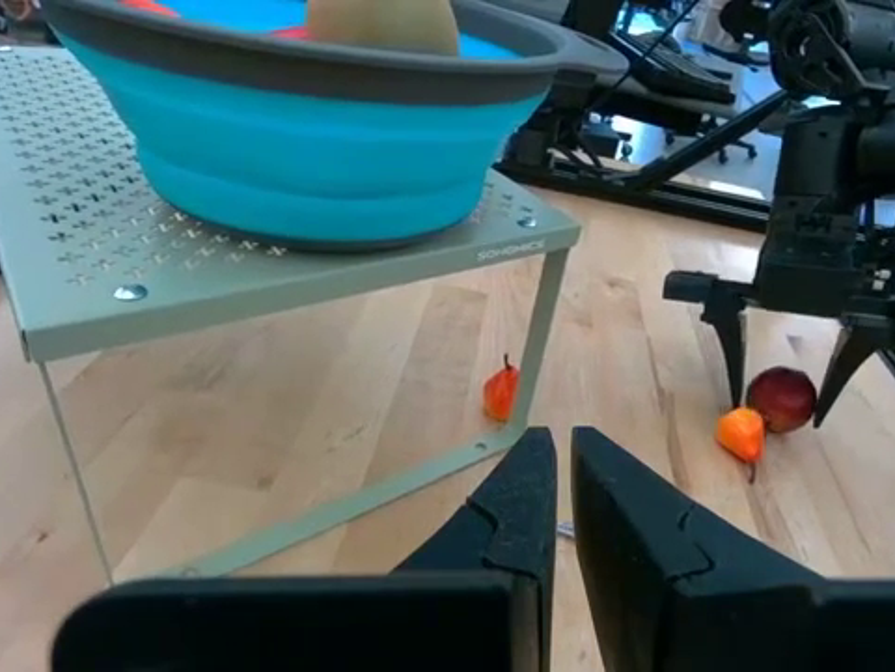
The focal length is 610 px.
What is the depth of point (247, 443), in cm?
34.6
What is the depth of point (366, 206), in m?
0.213
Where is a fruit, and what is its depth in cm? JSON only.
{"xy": [782, 392], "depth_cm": 42.3}
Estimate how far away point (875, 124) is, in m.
0.357
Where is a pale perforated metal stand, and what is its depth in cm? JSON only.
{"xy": [127, 273], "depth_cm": 20.2}
